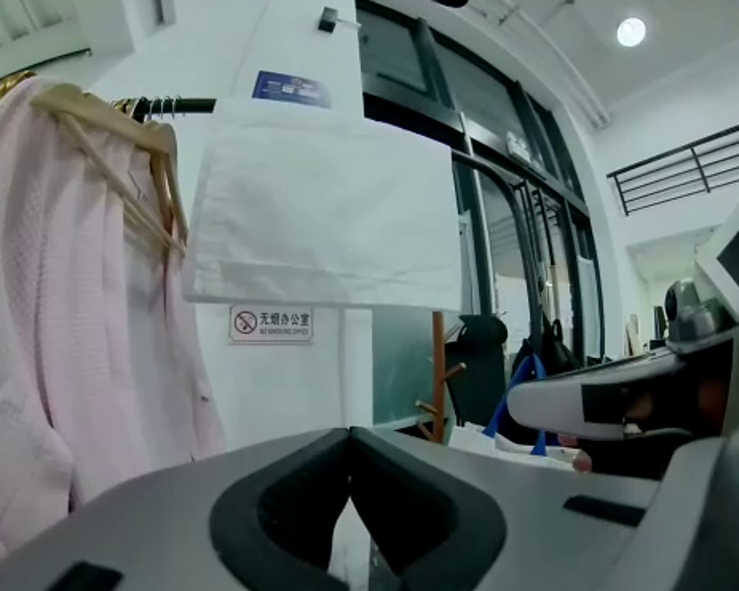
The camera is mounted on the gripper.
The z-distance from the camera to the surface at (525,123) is 98 inches.
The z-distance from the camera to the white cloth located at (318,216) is 13 inches.
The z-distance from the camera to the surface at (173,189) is 11 inches.
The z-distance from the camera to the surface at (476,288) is 59 inches.
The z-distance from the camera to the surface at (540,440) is 15 inches.
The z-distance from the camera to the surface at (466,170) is 63 inches.
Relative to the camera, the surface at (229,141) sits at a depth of 11 inches.
